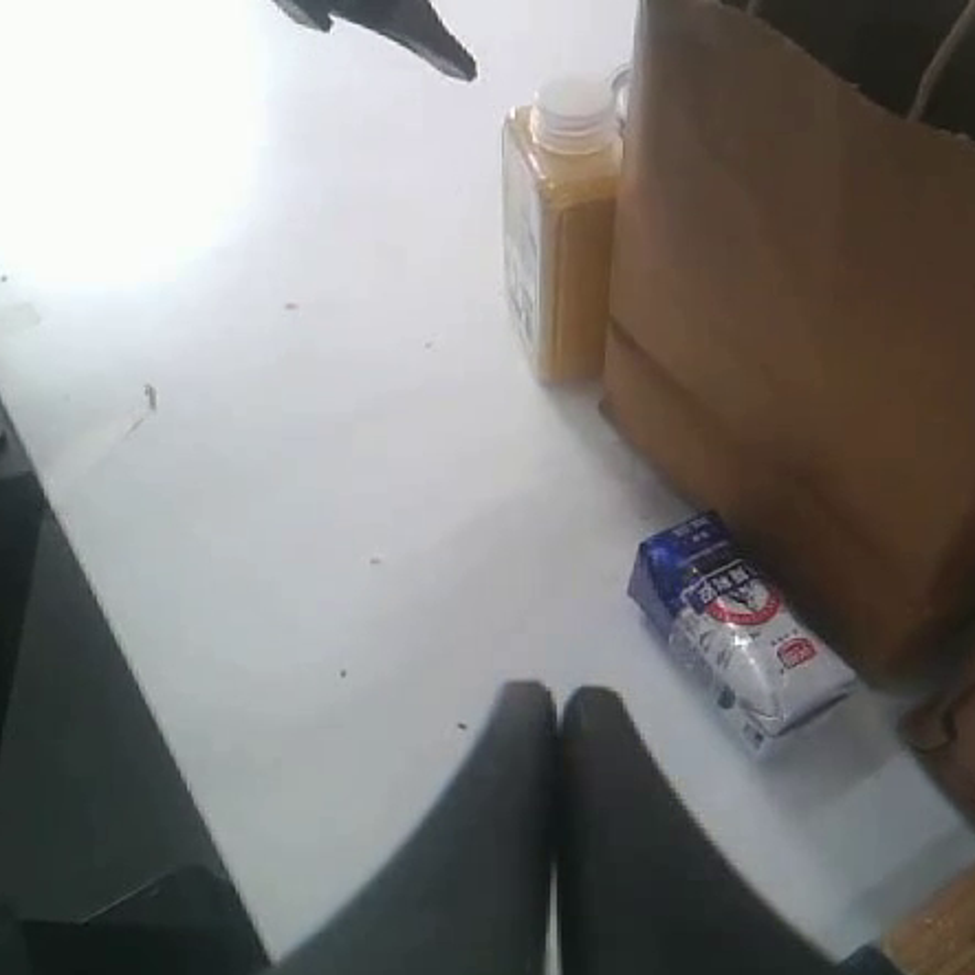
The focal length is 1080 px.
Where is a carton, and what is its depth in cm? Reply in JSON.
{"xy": [740, 648], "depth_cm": 45.7}
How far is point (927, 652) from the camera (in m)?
0.481
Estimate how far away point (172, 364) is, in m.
0.623
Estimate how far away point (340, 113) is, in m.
0.785
